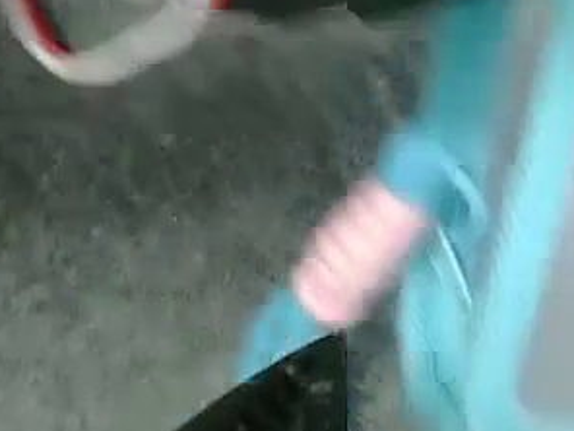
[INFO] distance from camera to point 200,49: 23.9 cm
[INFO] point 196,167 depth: 23.5 cm
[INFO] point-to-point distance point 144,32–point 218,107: 2.7 cm
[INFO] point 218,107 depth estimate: 23.7 cm
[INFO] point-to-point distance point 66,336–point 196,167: 5.3 cm
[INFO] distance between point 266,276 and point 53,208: 5.5 cm
